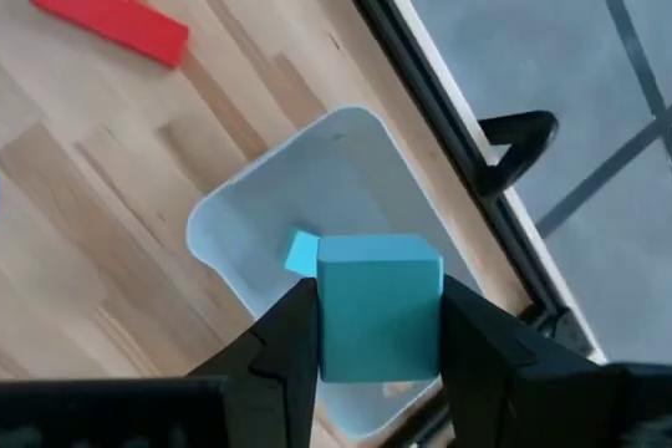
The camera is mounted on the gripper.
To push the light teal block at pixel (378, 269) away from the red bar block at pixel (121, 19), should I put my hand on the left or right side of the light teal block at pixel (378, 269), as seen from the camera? left
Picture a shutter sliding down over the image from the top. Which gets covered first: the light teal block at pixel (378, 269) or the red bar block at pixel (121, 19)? the red bar block
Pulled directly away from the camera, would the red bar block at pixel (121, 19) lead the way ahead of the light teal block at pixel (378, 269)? yes
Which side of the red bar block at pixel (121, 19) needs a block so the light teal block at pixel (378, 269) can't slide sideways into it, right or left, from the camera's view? right
